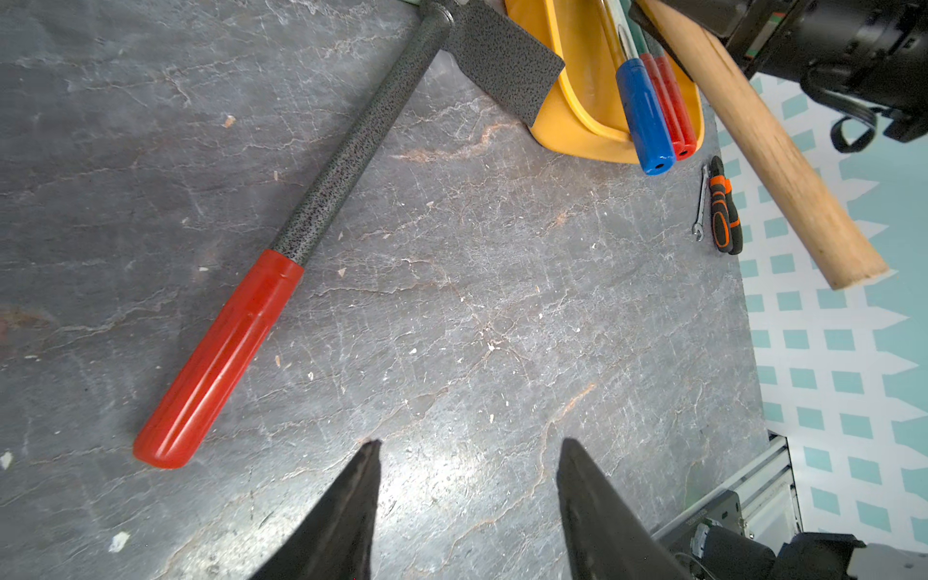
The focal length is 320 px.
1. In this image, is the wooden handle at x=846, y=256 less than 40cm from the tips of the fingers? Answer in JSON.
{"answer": true}
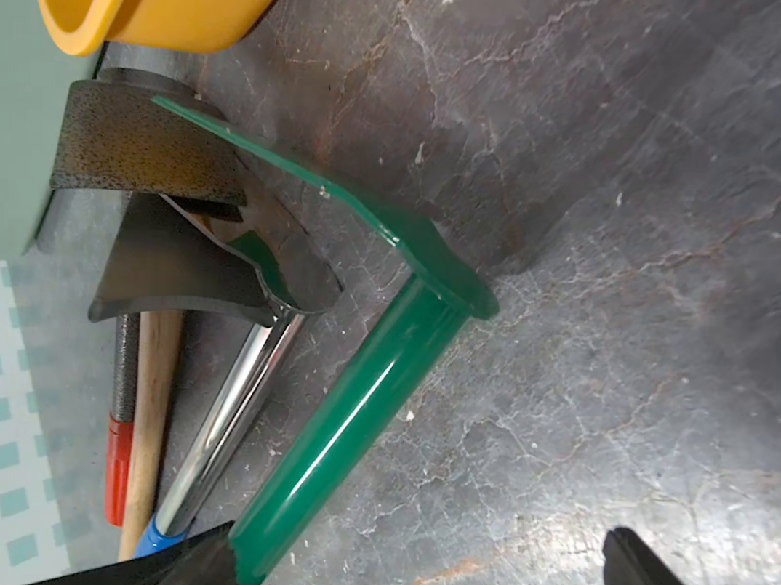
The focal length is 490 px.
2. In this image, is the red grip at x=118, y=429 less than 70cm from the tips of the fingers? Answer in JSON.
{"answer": true}
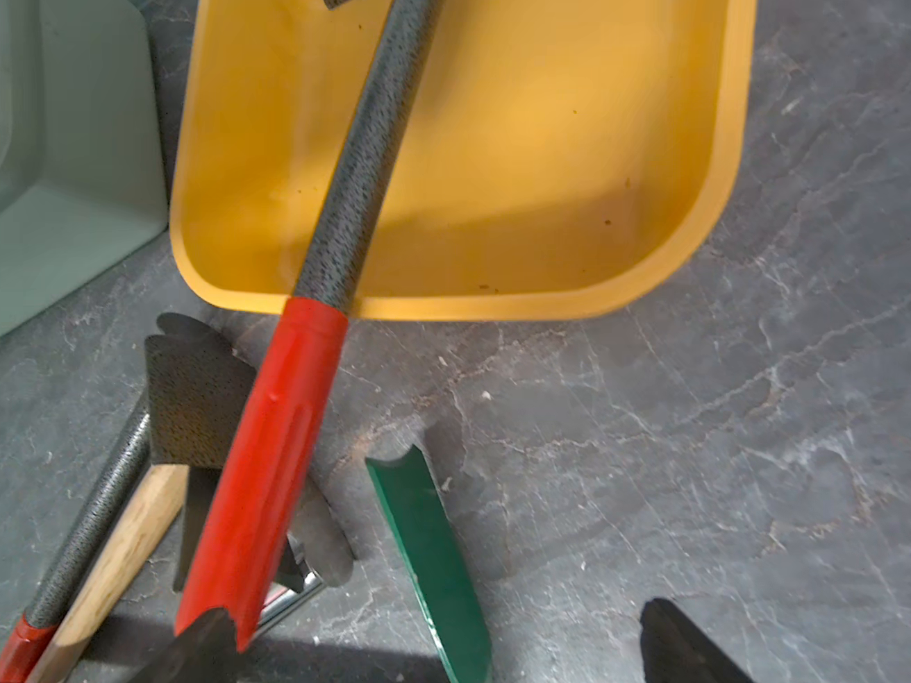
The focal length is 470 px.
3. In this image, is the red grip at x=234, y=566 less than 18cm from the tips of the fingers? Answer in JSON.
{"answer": true}
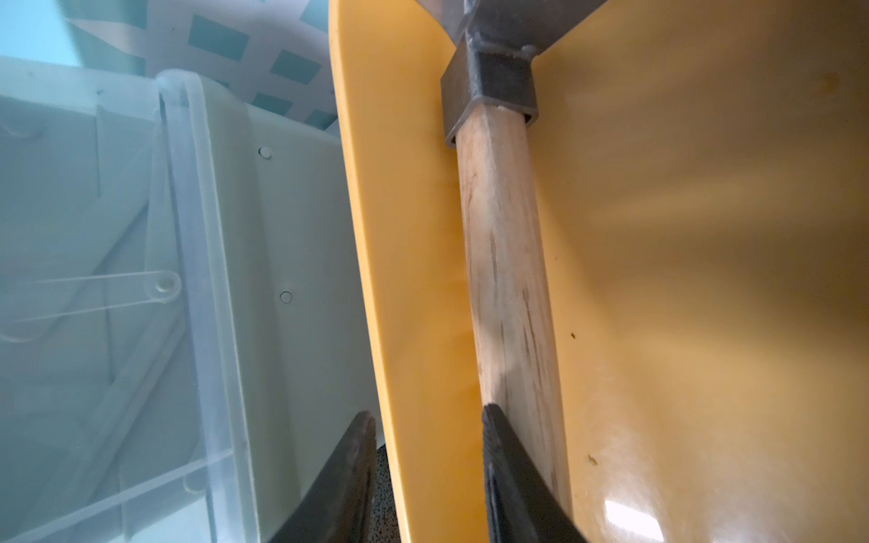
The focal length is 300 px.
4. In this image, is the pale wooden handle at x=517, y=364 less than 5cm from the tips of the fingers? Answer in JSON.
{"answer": true}
